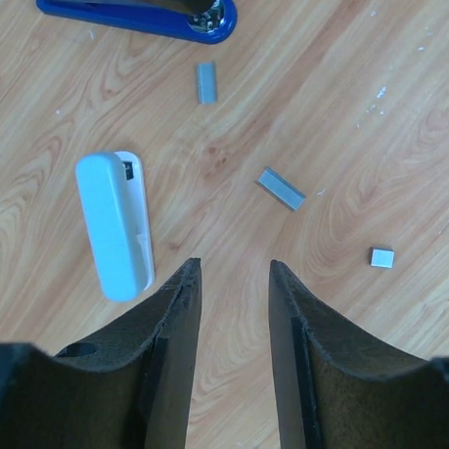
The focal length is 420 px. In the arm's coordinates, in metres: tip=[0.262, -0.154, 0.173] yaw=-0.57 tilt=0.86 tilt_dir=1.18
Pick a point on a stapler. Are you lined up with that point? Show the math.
Stapler: at (179, 9)
Where the gripper would land if it went straight down: (277, 231)
Error right in the picture: about -0.058 m
Error up in the picture: about 0.140 m
Picture right, in the arm's axes = (cos(yaw), sin(yaw)) = (cos(-0.57), sin(-0.57)) = (0.842, -0.540)
Picture up, in the arm's axes = (-sin(yaw), cos(yaw)) = (0.540, 0.842)
Move = error right * picture right + error up * picture up = -0.058 * (0.842, -0.540) + 0.140 * (0.540, 0.842) = (0.027, 0.149) m
Target = tip + move = (0.262, -0.154) + (0.027, 0.149) = (0.289, -0.005) m
Distance to move = sqrt(0.027^2 + 0.149^2) = 0.151 m
Lined up (within 0.02 m)? 0.151 >= 0.02, so no
